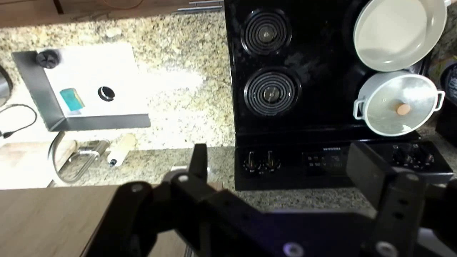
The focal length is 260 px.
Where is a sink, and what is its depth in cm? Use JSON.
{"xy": [107, 121], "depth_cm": 130.1}
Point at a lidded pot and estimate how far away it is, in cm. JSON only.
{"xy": [400, 103], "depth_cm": 96.4}
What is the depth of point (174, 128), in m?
1.231
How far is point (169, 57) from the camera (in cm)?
105.3
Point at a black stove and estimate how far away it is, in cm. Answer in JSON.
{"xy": [321, 54], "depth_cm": 99.1}
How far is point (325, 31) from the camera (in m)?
0.949
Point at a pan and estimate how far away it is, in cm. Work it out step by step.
Location: (396, 32)
Edge pixels: (353, 35), (440, 35)
Size in pixels = 440 - 353 = 87 px
Actual size: about 29.2 cm
Distance = focal length * actual size / size in pixels = 260 * 29.2 / 87 = 87.3 cm
